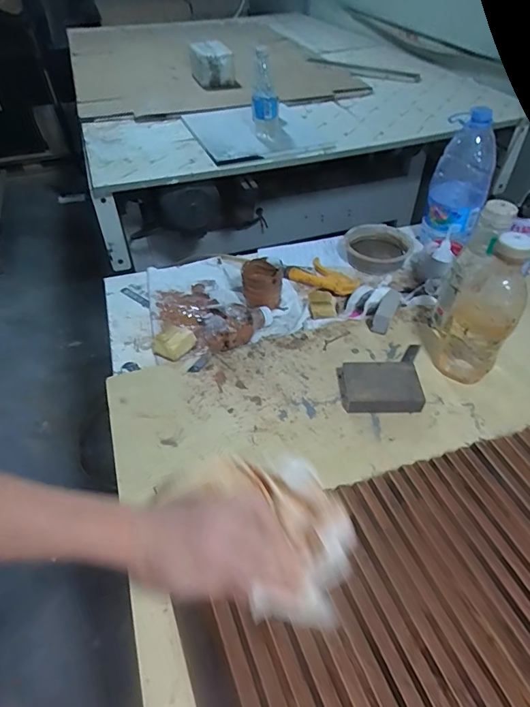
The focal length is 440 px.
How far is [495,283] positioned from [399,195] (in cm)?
153.8

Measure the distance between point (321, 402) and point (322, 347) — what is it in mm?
108

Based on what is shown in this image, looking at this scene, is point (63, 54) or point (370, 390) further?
point (63, 54)

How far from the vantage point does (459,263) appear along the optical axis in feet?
2.041

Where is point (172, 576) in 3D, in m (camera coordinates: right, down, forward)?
(-0.077, 0.187, 0.372)

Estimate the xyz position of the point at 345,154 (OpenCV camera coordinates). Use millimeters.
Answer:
(224, -551, 1231)

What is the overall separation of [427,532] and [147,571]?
0.858ft

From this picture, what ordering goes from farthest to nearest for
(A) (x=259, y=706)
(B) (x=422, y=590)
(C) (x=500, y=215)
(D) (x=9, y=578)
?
(D) (x=9, y=578)
(C) (x=500, y=215)
(B) (x=422, y=590)
(A) (x=259, y=706)

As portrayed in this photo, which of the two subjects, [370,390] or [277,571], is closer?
[277,571]

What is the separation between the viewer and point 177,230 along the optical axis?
4.419 feet

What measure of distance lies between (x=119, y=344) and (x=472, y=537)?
1.786ft

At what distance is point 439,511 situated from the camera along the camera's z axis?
0.442m

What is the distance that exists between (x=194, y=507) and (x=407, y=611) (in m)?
0.201

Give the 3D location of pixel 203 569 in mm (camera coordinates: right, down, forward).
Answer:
(-52, 181, 371)

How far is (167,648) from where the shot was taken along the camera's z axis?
40.6 cm

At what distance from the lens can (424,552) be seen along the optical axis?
41.4cm

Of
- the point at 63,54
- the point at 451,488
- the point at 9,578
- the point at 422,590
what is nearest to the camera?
the point at 422,590

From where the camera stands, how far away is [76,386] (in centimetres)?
177.5

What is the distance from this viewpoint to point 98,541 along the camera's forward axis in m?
0.368

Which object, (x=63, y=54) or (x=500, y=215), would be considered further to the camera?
(x=63, y=54)

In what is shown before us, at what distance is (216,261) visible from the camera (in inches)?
33.24

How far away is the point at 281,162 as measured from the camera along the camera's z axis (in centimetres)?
116.8

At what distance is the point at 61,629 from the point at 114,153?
1.274 metres
